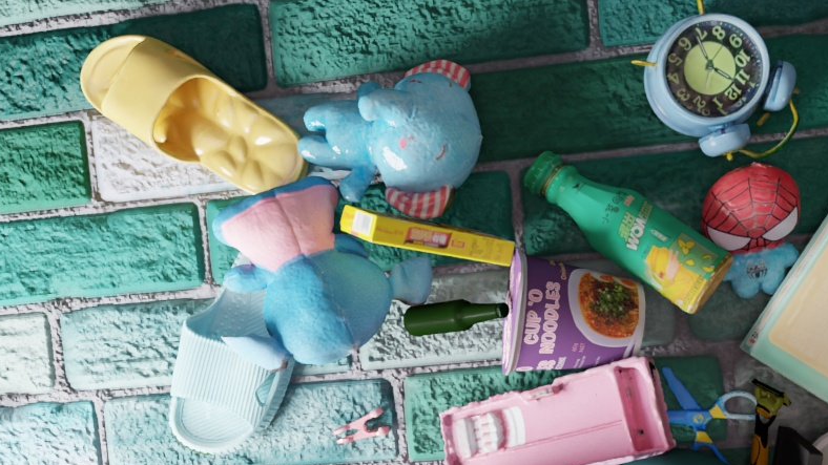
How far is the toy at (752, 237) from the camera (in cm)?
92.0
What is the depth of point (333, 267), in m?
0.886
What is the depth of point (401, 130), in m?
0.875
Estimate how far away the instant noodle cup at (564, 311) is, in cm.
91.9
